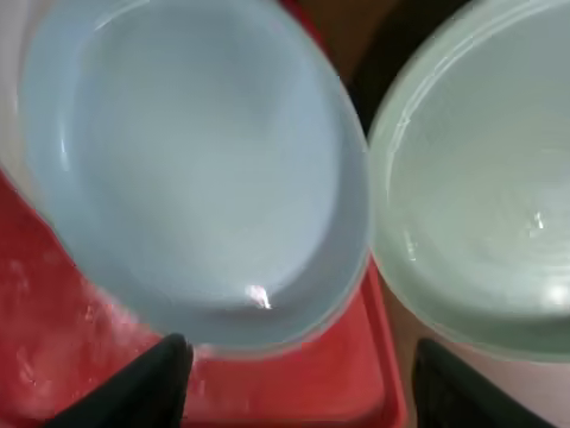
From the camera's viewpoint, is the spot at pixel [177, 409] closer in than the blue-green plate at [184, 178]? yes
Compare the depth of the mint-green plate at [539, 178] and the spot at pixel [45, 253]. Which is farther? the spot at pixel [45, 253]
From this vantage point, how far off is the spot at pixel [390, 169]? ~18.9 cm
